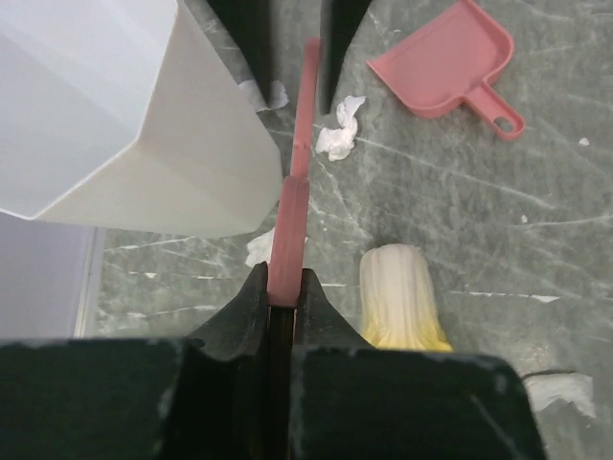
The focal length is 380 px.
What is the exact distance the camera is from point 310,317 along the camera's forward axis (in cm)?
9.5

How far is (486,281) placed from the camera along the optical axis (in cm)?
41.4

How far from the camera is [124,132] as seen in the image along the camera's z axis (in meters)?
0.44

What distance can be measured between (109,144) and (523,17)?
1.687 ft

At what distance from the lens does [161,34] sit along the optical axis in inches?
14.12

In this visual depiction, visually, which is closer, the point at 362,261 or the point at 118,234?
the point at 362,261

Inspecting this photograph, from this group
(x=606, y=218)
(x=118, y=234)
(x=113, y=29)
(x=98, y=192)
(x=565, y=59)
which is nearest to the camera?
(x=98, y=192)

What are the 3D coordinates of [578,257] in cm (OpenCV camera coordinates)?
(29.0, 2.6, 39.3)

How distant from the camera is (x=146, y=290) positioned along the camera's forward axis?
1.754 feet

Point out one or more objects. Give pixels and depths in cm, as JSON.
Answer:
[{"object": "cabbage", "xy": [400, 292], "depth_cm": 36.3}, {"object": "pink brush", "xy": [287, 230], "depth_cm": 12.4}, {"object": "bin", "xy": [144, 125], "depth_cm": 21.7}]

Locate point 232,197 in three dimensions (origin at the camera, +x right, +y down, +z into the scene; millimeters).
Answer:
(-73, -34, 375)

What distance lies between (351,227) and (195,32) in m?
0.29

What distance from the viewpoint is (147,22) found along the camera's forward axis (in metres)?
0.35

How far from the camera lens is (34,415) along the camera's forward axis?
0.03 metres

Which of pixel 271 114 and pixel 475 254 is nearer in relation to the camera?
pixel 475 254

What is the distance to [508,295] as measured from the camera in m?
0.41

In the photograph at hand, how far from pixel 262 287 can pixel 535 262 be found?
38.7 cm

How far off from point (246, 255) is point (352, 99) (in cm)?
24.4
